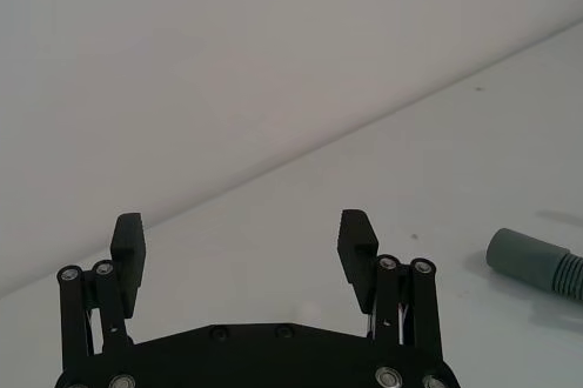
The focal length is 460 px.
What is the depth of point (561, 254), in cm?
26.9
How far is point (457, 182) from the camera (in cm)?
37.4
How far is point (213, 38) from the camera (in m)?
0.39
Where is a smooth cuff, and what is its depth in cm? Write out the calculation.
Position in the image: (524, 255)
Edges: (518, 277), (532, 237)
Apparent size = √((532 − 518)² + (277 − 237)²) = 42 px
Physical size ≈ 2.6 cm
Distance from the camera = focal length × physical size / apparent size = 460 × 2.6 / 42 = 28.5 cm
